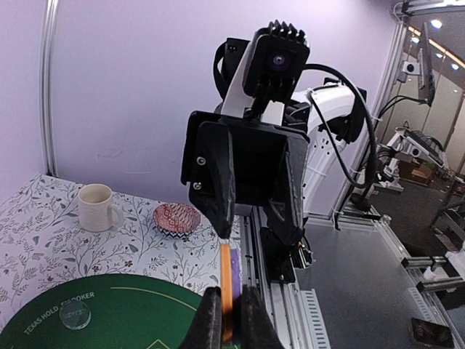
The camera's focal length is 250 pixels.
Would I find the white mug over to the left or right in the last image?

left

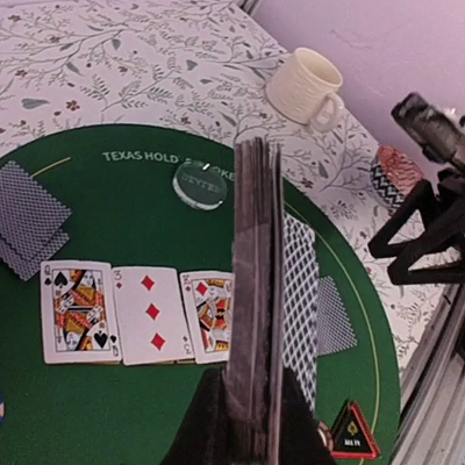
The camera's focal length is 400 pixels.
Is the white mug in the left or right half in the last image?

right

